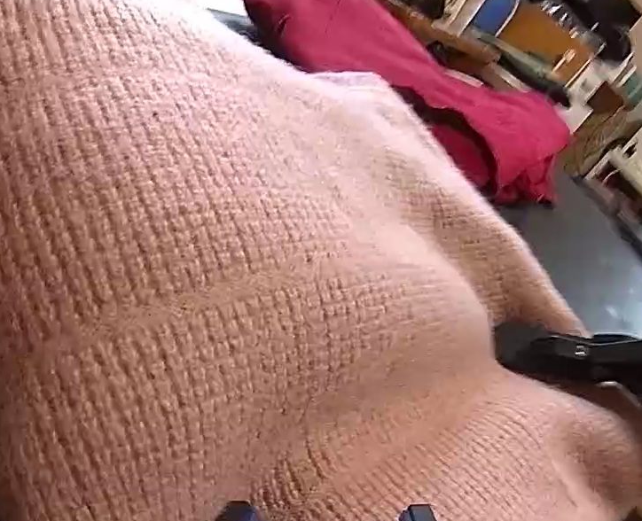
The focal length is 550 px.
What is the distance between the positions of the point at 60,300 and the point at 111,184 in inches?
0.89

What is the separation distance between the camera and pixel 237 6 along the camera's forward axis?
822 mm

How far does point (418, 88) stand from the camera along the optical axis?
450 mm

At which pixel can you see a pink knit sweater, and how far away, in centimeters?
(180, 250), 9.8 centimeters

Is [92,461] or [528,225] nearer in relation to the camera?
[92,461]

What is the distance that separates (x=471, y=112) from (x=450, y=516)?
0.413 metres

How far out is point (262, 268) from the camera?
10.7 centimetres

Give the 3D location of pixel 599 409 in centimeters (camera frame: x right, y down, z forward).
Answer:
(10.2, 5.1, 17.4)

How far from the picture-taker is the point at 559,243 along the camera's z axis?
52.3 cm

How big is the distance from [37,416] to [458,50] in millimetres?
1488

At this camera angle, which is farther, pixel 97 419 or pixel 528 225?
pixel 528 225

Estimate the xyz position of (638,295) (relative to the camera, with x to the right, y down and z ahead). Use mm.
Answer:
(377, 26, 571)

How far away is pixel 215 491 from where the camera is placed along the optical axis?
0.324 feet

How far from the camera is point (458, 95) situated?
0.492 m

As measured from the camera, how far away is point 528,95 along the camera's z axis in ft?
2.036

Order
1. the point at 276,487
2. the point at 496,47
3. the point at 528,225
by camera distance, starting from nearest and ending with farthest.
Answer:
the point at 276,487 → the point at 528,225 → the point at 496,47

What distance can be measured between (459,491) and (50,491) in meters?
0.096

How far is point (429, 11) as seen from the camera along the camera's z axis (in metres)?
1.200
